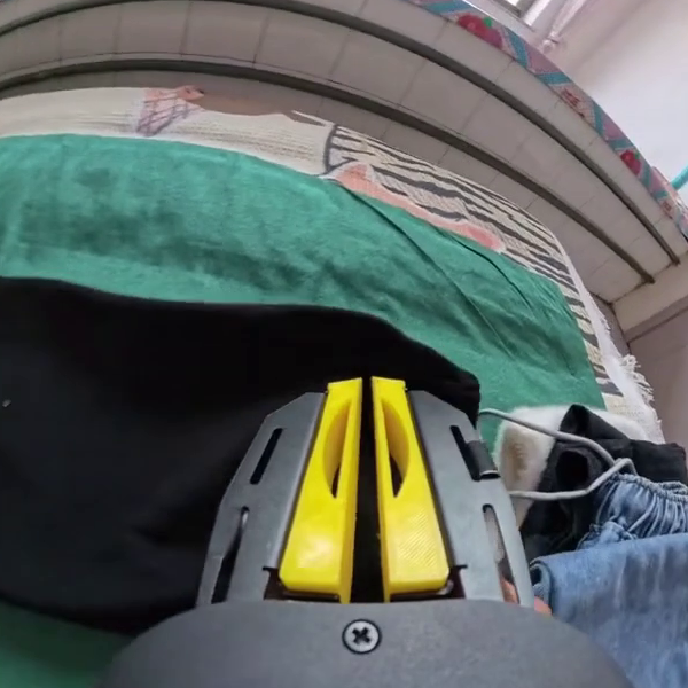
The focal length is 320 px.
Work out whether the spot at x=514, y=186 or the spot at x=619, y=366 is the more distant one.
spot at x=514, y=186
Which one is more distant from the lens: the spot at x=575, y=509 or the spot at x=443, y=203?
spot at x=443, y=203
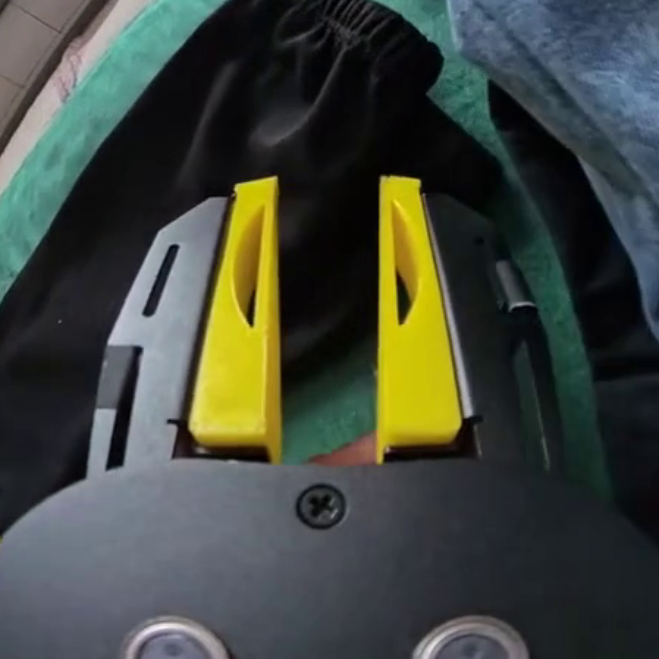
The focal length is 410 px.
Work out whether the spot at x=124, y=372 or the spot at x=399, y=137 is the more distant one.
spot at x=399, y=137
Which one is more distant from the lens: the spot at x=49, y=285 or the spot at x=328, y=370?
spot at x=49, y=285
